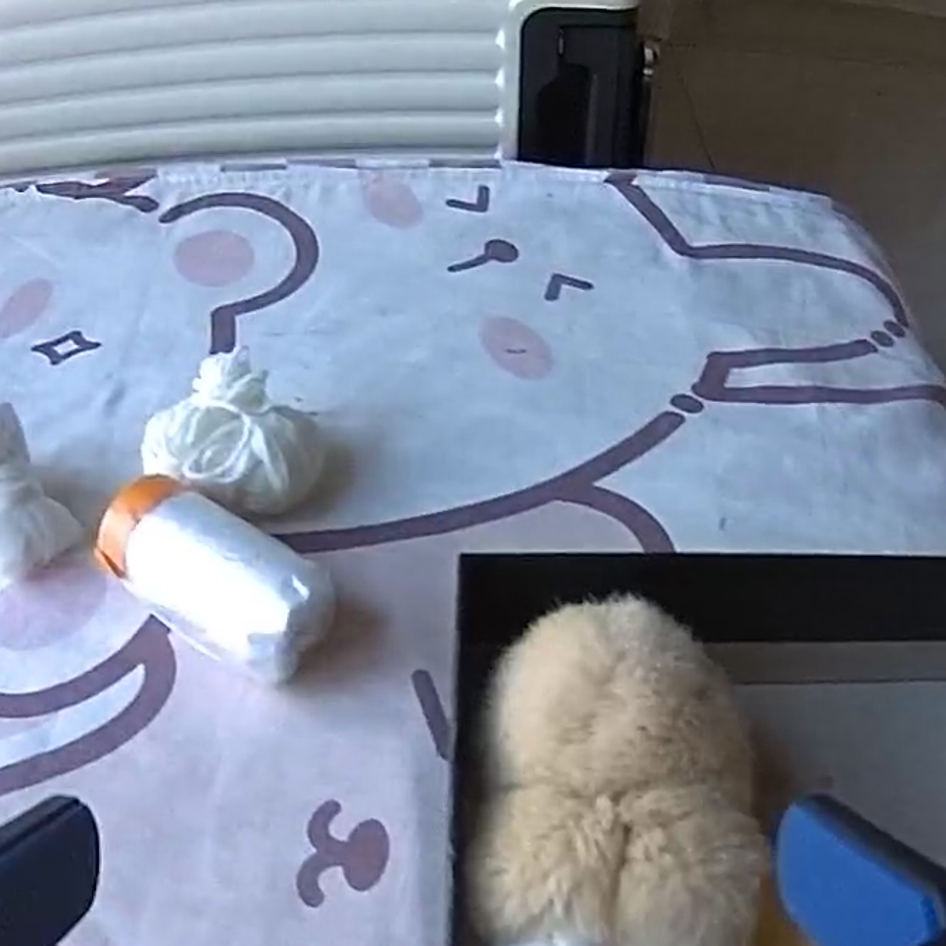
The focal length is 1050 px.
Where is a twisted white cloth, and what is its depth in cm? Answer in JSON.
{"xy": [241, 448], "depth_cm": 38.1}
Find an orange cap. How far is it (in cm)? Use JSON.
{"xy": [146, 492], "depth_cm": 36.3}
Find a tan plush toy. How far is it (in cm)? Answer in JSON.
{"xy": [618, 863], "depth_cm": 23.9}
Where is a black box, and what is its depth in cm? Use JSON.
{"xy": [932, 690], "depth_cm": 34.3}
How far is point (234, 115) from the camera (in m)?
0.563
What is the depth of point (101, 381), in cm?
46.9
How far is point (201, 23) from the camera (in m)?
0.518
